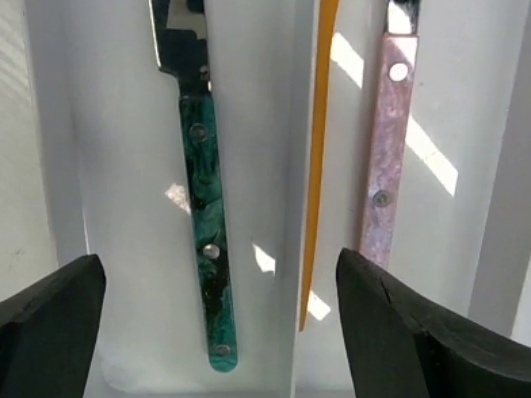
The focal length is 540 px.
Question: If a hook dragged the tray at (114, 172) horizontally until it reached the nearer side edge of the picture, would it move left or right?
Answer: Left

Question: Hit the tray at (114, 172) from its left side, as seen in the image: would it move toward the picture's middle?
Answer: Yes

